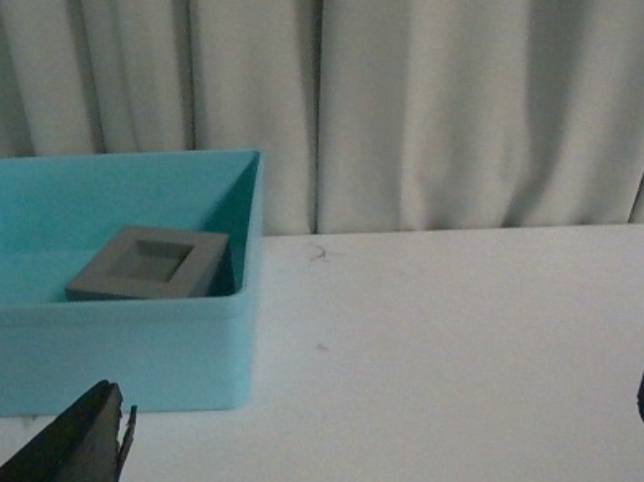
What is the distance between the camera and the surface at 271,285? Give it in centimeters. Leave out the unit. 58.3
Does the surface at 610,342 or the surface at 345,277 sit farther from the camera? surface at 345,277
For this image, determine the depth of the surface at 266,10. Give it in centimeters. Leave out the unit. 53.4
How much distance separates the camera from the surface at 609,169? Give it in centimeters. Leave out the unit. 63.5
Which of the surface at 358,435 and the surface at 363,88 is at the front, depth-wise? surface at 358,435
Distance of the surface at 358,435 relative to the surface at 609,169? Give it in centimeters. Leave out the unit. 38.2
